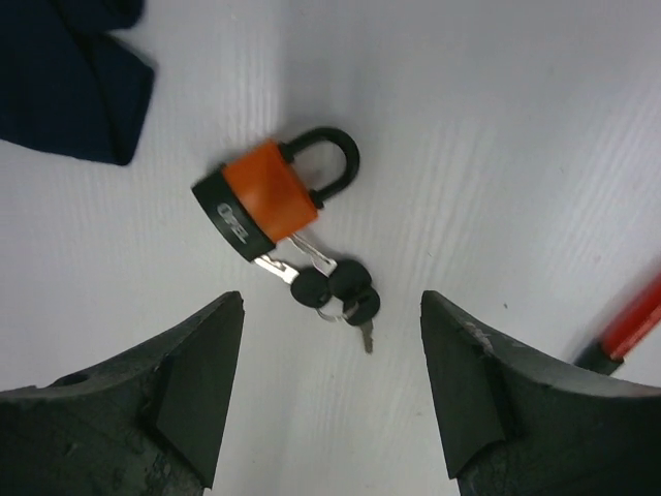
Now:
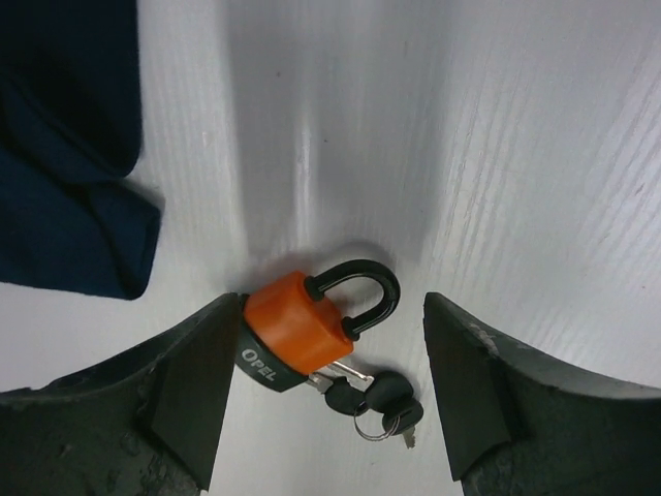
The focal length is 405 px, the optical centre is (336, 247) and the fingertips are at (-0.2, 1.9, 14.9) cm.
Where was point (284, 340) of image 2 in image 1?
[258, 203]
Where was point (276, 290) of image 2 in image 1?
[253, 153]
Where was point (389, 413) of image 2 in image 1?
[349, 298]
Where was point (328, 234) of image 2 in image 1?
[300, 105]
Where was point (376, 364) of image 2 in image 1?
[339, 251]
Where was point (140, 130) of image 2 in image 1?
out of view
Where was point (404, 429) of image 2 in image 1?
[362, 321]
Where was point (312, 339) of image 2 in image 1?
[282, 202]
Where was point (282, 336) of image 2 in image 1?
[257, 199]
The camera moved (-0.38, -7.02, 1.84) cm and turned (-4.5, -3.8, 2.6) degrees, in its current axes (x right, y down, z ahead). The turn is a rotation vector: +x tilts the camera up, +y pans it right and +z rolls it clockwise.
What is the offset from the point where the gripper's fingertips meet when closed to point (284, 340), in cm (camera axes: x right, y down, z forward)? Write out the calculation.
Match in image 1: (258, 203)
Lens distortion: small
With the camera's turn undone = (258, 203) rotated by (4.5, 3.8, -2.6) degrees = (282, 174)
Disparity in y = 174 - 340 = -166 px
Pixels from centre = 174 - 247 = -73 px
Depth = (focal length × move down - pixels from centre × move ahead) / disparity = (405 × (-7.02) - (-73) × 1.84) / (-166) = (-2843.1 - (-134.32)) / (-166) = -2708.78 / (-166) = 16.3 cm
Right of the camera = (x - centre x) × depth / focal length = (284 - 336) × 16.3 / 405 = -2.1 cm
Down from the camera = (y - centre y) × depth / focal length = (340 - 247) × 16.3 / 405 = 3.7 cm
From the fingertips = (right, down, depth) - fingertips = (-2.1, 3.7, 16.3) - (-0.2, 1.9, 14.9) = (-1.9, 1.8, 1.4) cm
If I closed now, would that point be between the fingertips? no
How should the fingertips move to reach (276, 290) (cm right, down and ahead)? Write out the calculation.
Match in image 1: (253, 153)
Lens distortion: small
With the camera's turn undone = (253, 153) rotated by (4.5, 3.8, -2.6) degrees = (274, 123)
Disparity in y = 123 - 290 = -167 px
Pixels from centre = 123 - 247 = -124 px
Depth = (focal length × move down - pixels from centre × move ahead) / disparity = (405 × (-7.02) - (-124) × 1.84) / (-167) = (-2843.1 - (-228.16)) / (-167) = -2614.94 / (-167) = 15.7 cm
Right of the camera = (x - centre x) × depth / focal length = (276 - 336) × 15.7 / 405 = -2.3 cm
Down from the camera = (y - centre y) × depth / focal length = (290 - 247) × 15.7 / 405 = 1.7 cm
From the fingertips = (right, down, depth) - fingertips = (-2.3, 1.7, 15.7) - (-0.2, 1.9, 14.9) = (-2.1, -0.2, 0.8) cm
If I closed now, would that point be between the fingertips? maybe
